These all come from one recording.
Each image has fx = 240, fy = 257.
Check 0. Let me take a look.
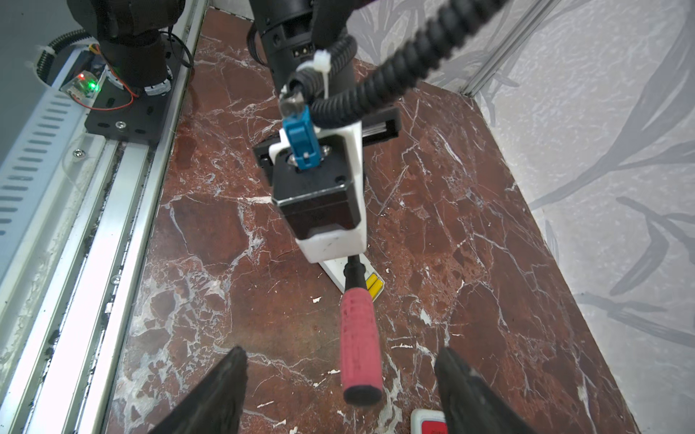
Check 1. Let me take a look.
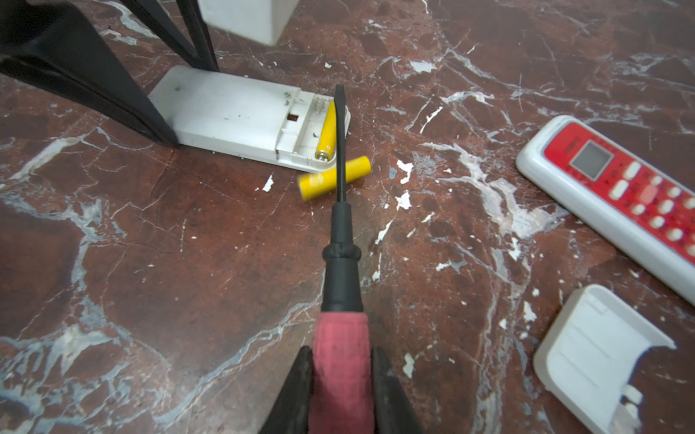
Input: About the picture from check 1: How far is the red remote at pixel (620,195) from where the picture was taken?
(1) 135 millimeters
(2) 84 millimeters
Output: (1) 135 millimeters
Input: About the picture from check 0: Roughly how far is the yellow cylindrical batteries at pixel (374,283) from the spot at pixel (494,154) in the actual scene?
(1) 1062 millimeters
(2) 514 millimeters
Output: (2) 514 millimeters
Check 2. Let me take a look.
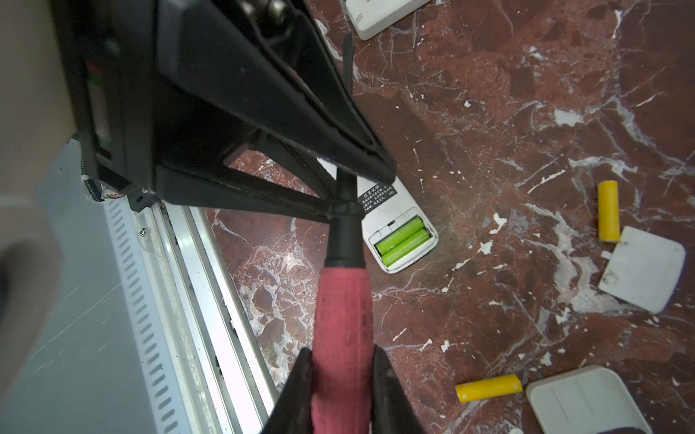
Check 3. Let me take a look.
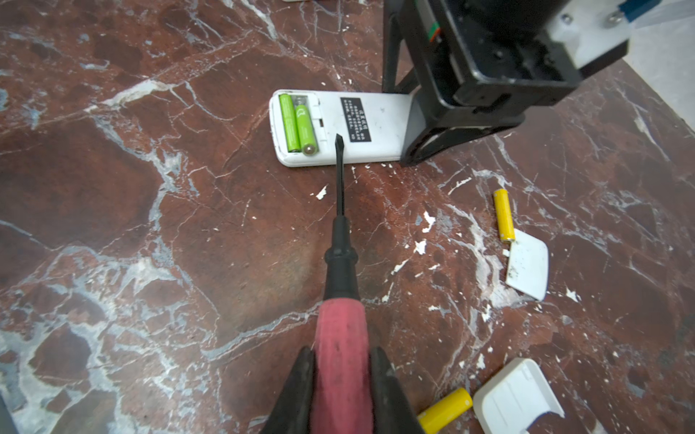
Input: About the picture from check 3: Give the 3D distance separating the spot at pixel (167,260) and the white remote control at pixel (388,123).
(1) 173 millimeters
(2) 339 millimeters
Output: (1) 173 millimeters
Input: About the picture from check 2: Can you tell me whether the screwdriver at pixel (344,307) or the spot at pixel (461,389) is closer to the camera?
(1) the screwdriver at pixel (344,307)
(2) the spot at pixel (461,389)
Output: (1) the screwdriver at pixel (344,307)
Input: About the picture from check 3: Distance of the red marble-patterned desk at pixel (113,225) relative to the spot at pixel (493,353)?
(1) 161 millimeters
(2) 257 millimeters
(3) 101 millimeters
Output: (2) 257 millimeters
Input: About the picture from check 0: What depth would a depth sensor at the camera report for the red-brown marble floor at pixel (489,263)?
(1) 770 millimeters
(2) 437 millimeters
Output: (2) 437 millimeters
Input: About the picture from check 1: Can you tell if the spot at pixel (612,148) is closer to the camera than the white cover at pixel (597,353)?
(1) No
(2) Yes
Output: (1) No
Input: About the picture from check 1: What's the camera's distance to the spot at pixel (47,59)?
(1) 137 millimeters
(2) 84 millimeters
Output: (2) 84 millimeters
